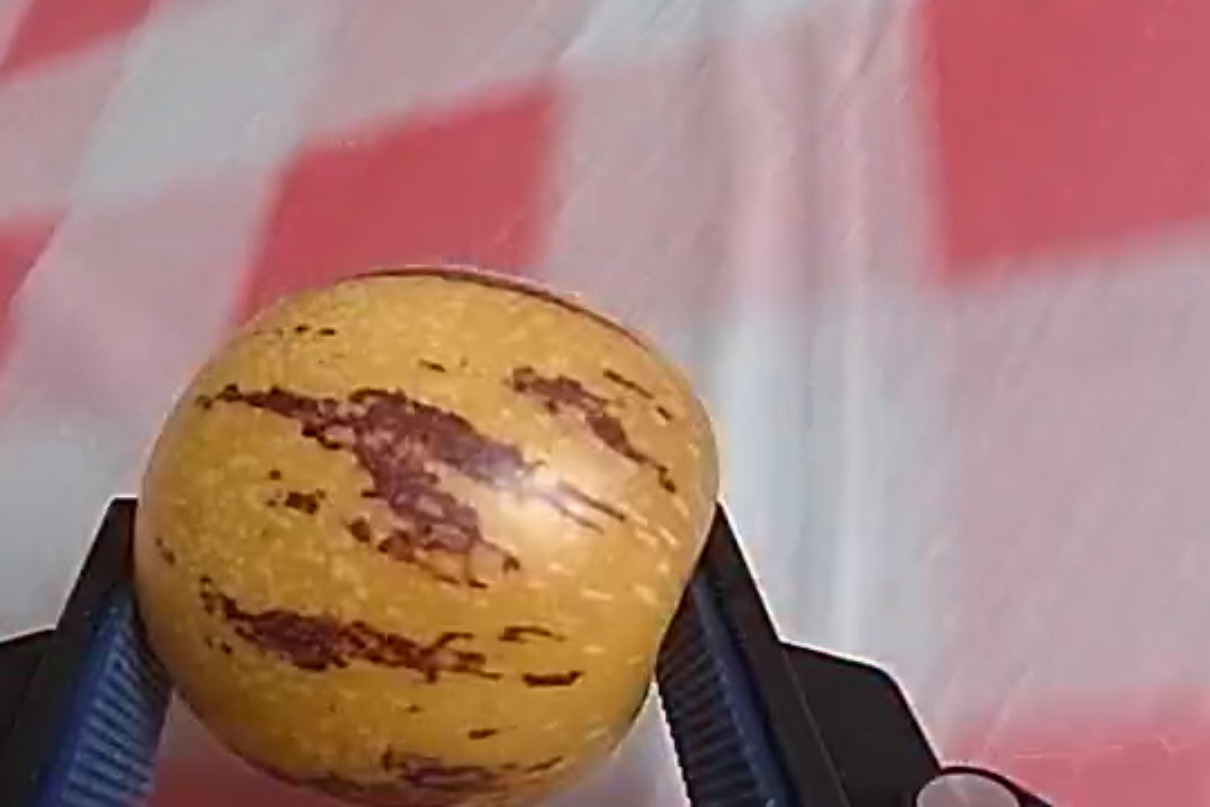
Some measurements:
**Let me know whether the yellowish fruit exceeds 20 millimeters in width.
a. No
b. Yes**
b. Yes

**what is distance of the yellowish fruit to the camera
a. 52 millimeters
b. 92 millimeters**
b. 92 millimeters

